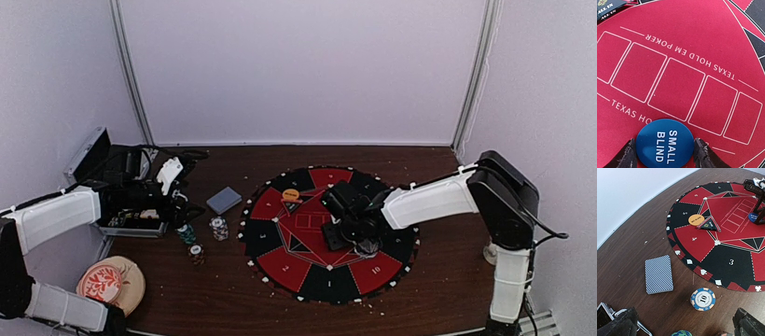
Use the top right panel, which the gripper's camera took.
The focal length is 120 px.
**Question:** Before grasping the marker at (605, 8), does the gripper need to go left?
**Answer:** yes

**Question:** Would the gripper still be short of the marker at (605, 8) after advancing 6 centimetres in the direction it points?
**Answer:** yes

